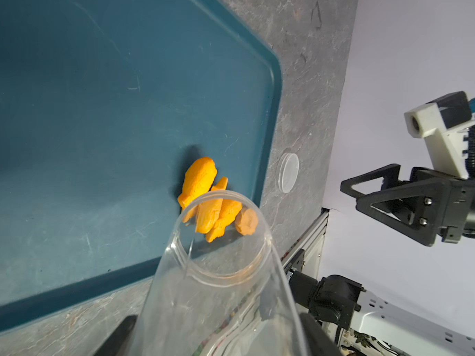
In the direction the gripper is pointing, how far off is the teal tray seen at (39, 118)? Report lengths in millimeters.
66
left/right distance from the fingertips to the teal tray seen at (39, 118)
Report lengths in millimeters. Use signs: + is right.
-92
